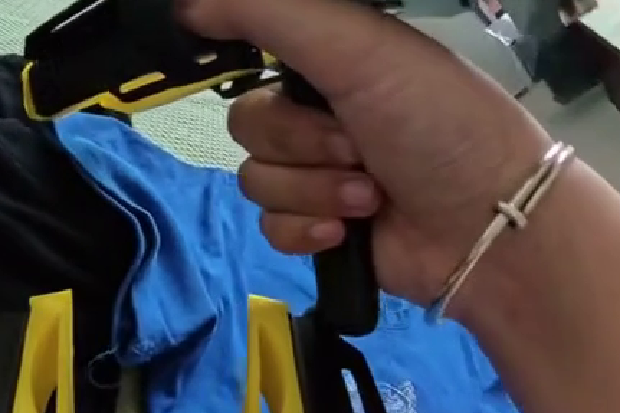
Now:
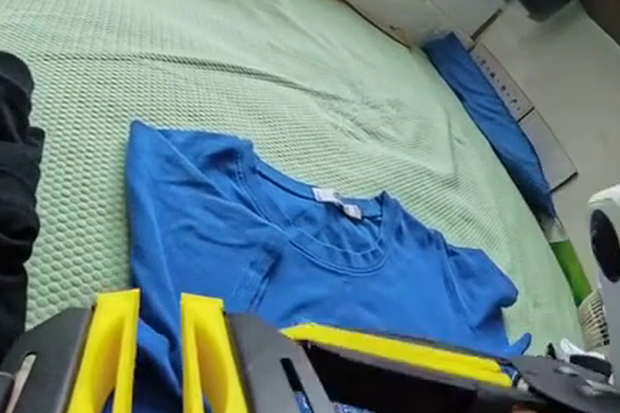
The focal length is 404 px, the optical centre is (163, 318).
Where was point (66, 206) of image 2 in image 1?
hidden
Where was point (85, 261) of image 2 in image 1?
hidden
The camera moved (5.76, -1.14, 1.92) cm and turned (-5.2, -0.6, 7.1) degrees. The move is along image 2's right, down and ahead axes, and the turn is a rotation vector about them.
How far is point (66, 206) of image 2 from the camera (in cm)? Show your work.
Same point in image 1: hidden, so can't triangulate
Estimated depth ≈ 30.3 cm
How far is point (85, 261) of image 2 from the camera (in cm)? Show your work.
Same point in image 1: hidden, so can't triangulate
Estimated depth ≈ 29.1 cm
